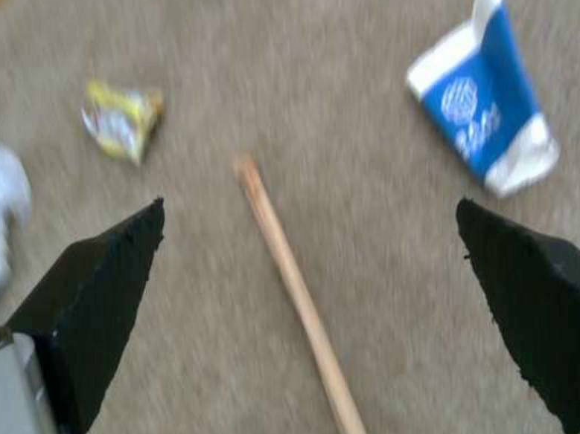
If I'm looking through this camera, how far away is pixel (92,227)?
34.7 cm.

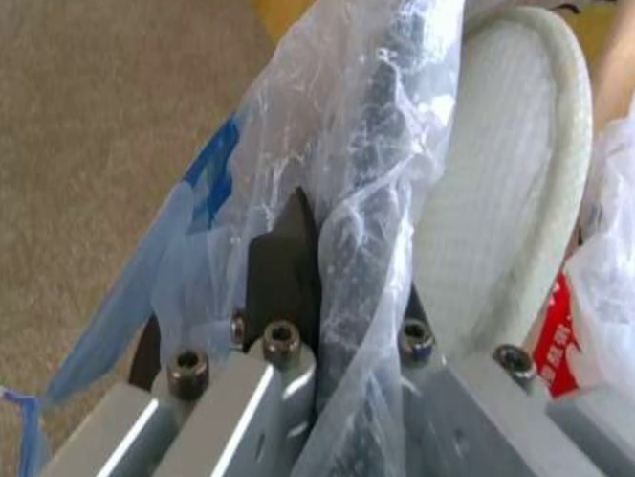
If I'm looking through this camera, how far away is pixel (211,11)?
70.2 cm.

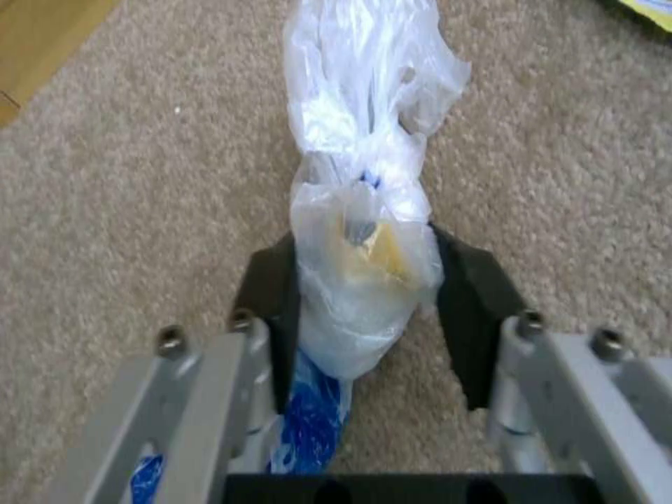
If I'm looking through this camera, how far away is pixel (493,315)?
8.2 cm.

